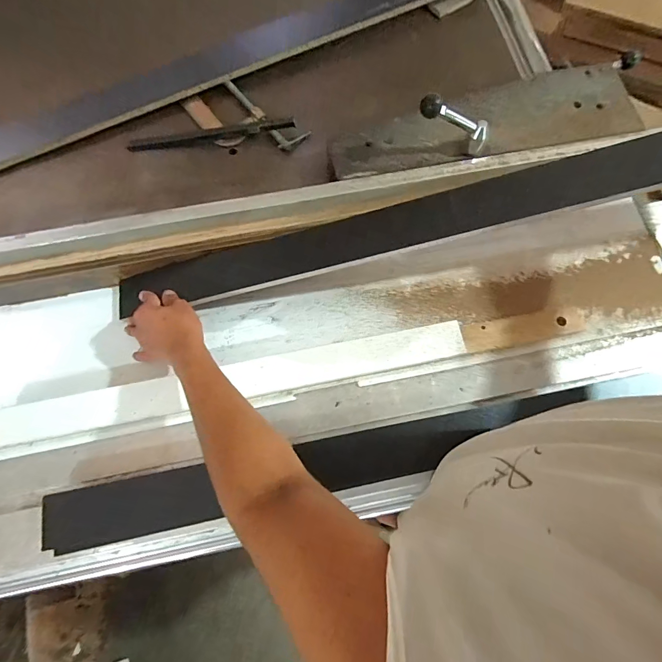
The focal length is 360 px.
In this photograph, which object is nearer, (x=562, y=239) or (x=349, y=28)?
(x=562, y=239)

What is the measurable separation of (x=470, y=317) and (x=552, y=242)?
195 millimetres

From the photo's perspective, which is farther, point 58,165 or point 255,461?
point 58,165

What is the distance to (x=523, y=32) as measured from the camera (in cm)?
83.2

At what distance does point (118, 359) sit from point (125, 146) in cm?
39.9

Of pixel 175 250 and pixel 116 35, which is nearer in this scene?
pixel 175 250

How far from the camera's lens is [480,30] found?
0.768m

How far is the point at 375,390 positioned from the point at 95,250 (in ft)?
1.510

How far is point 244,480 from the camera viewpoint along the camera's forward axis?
0.952ft

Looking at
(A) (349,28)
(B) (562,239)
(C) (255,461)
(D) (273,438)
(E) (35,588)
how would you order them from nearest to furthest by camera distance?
(C) (255,461) → (D) (273,438) → (E) (35,588) → (B) (562,239) → (A) (349,28)

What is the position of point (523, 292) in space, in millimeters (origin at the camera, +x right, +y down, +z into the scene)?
(300, -60, 569)

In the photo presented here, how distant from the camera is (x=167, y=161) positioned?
2.125ft

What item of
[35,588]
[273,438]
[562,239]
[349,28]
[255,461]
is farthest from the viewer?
[349,28]

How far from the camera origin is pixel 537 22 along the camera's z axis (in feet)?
5.313

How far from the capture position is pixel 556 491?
17.2 cm

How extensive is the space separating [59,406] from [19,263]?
218 mm

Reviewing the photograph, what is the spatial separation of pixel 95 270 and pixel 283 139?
1.262 ft

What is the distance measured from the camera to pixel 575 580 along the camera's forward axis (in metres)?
0.132

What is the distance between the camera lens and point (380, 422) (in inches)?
20.51

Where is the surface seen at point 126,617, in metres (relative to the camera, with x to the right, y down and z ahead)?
(-0.652, 0.914, 1.166)

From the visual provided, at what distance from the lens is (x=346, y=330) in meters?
0.556

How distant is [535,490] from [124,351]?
1.795ft

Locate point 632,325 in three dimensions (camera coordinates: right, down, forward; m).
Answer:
(0.465, -0.008, 0.563)
